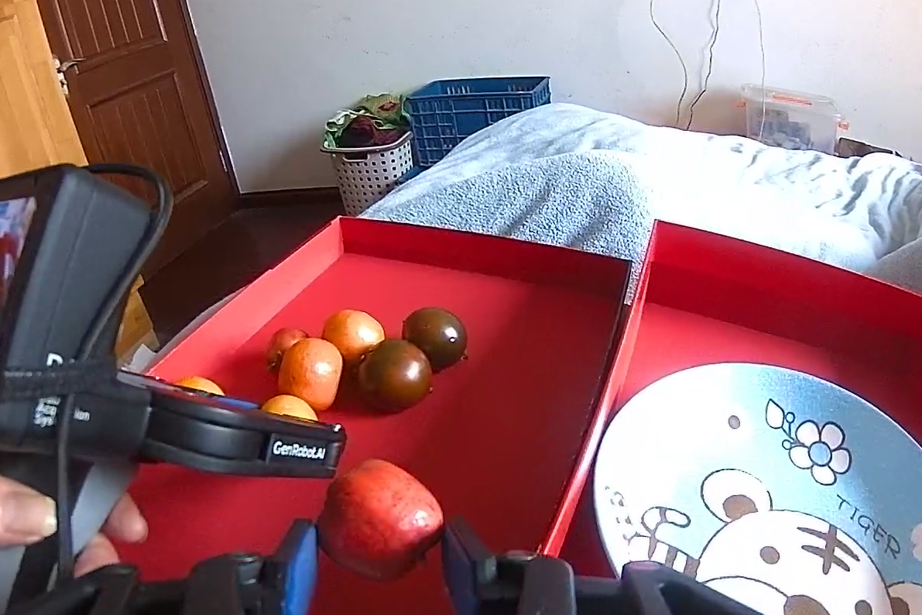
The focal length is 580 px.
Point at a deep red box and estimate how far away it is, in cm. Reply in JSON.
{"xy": [502, 441], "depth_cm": 29.0}
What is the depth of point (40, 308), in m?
0.124
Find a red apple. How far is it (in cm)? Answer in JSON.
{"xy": [382, 521], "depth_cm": 13.3}
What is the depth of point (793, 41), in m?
1.224
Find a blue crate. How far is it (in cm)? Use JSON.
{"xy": [450, 108], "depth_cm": 171.8}
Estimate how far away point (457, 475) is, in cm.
27.6
